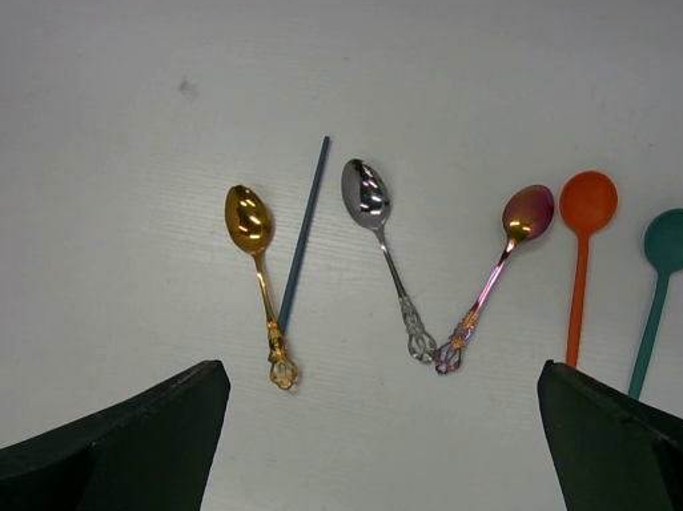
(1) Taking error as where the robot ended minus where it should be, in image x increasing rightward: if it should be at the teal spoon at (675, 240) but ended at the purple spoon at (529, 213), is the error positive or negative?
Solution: negative
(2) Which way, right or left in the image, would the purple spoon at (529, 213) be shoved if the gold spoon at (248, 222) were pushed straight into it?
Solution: right
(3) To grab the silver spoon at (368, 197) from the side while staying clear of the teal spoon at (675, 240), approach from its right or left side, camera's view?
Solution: left
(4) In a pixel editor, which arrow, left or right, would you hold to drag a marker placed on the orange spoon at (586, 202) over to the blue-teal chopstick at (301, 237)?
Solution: left
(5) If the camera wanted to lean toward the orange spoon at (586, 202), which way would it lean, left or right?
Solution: right
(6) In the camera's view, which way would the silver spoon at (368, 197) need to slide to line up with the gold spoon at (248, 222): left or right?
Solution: left
